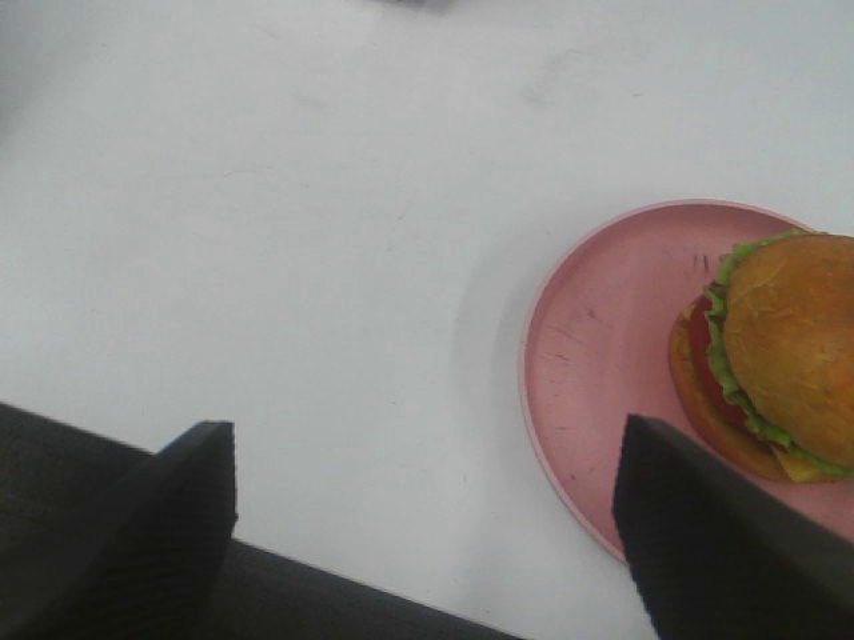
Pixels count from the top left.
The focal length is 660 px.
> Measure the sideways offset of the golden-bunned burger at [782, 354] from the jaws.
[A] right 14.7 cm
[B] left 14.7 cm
A
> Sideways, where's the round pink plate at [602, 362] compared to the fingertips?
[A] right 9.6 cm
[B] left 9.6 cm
A
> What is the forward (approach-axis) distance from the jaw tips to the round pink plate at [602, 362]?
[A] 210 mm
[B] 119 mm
A
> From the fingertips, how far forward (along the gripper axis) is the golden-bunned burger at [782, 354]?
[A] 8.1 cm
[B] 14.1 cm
B
